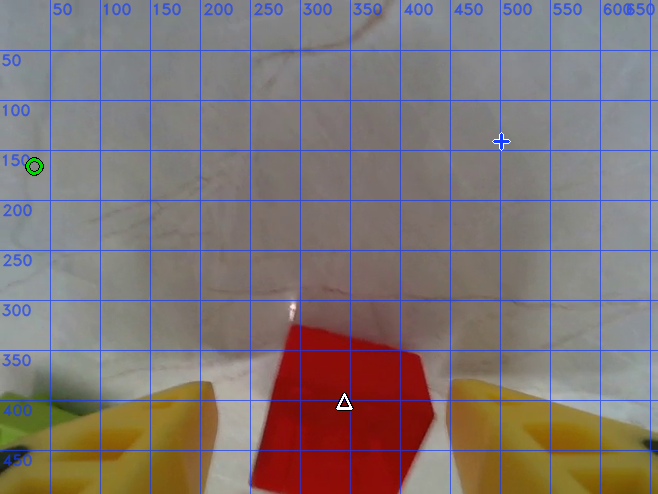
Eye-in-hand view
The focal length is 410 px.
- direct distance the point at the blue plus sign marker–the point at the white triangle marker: 6 centimeters.
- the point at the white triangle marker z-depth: 8 centimeters.
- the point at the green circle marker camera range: 9 centimeters.
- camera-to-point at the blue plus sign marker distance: 8 centimeters.
